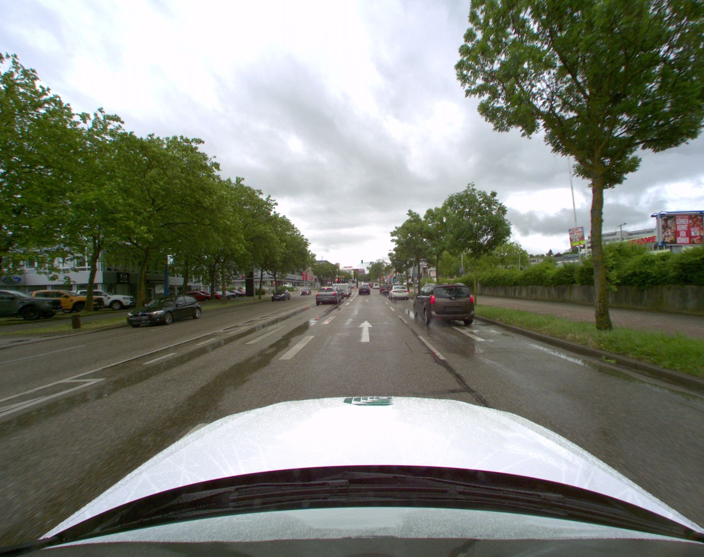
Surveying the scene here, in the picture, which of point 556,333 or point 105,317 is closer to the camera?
point 556,333

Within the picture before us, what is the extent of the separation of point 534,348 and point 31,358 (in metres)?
12.7

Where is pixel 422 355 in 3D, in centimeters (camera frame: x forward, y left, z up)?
(649, -157, -168)

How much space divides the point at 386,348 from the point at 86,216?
14843 mm

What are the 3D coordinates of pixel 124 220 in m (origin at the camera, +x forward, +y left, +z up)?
(14.70, 10.79, 2.72)

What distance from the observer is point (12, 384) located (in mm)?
5389

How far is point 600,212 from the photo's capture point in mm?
6824

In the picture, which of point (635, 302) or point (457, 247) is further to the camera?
point (457, 247)

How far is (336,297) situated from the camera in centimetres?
2544

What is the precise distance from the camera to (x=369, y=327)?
10.8 m

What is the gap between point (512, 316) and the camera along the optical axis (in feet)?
35.5

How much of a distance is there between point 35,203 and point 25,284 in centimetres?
2628

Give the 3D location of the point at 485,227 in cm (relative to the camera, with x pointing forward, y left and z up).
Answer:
(1464, -667, 247)

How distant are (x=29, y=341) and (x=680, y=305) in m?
24.0

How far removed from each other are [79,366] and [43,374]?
558 mm

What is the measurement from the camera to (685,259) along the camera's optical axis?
980 centimetres

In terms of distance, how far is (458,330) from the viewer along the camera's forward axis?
971cm

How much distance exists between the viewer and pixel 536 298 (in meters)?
19.8

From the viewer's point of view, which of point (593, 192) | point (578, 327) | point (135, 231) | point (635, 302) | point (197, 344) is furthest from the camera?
point (135, 231)

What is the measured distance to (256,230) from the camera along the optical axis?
28.8m

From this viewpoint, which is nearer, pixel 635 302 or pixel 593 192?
pixel 593 192

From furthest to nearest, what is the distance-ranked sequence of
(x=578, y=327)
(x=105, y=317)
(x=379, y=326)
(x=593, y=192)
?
(x=105, y=317) → (x=379, y=326) → (x=578, y=327) → (x=593, y=192)

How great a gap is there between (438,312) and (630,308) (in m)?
8.60
